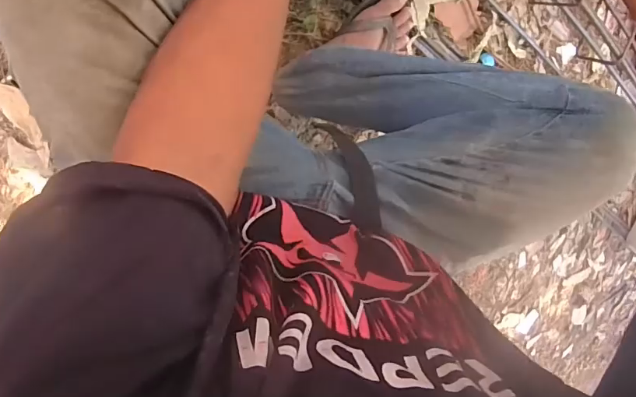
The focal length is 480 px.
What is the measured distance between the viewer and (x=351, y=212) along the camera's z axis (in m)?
0.44

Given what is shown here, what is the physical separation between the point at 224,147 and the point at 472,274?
904mm

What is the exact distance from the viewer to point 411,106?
0.56 metres

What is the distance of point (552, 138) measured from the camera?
42.5 cm

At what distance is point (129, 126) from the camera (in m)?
0.27

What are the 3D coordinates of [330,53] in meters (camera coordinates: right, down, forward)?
(0.017, -0.194, 0.626)

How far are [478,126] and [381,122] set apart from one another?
0.15m

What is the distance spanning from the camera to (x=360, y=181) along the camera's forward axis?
43.8cm

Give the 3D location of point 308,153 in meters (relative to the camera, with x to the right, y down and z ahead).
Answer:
(-0.008, -0.040, 0.423)

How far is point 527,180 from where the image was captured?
43.8 centimetres

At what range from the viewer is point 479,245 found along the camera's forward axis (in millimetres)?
471

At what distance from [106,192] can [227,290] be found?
80 millimetres

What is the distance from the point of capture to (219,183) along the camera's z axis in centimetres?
27.8

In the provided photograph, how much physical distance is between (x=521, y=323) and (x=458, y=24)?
2.819 ft

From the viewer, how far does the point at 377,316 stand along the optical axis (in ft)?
0.95

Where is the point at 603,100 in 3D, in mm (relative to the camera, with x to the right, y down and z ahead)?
(291, -85, 417)
